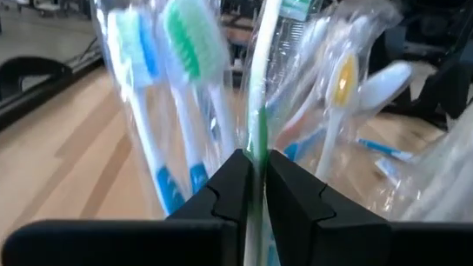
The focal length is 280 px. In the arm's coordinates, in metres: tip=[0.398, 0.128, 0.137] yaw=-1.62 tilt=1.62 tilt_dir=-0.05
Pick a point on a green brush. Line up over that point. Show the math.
Green brush: pixel (255, 133)
Going straight down, the gripper lands at: (254, 167)
Offset right in the image: about -0.003 m
Offset up in the image: about -0.004 m
Image right, in the arm's axes = (cos(yaw), sin(yaw)) = (cos(-1.62), sin(-1.62)) = (-0.049, -0.999)
Image up, in the arm's axes = (-sin(yaw), cos(yaw)) = (0.999, -0.049)
Move = offset right * image right + offset up * image up = -0.003 * (-0.049, -0.999) + (-0.004) * (0.999, -0.049) = (-0.004, 0.003) m
Goal = tip + move = (0.398, 0.128) + (-0.004, 0.003) = (0.394, 0.131) m
Distance to move = sqrt((-0.004)^2 + 0.003^2) = 0.005 m
Already lined up (within 0.02 m)? 0.005 < 0.02, so yes
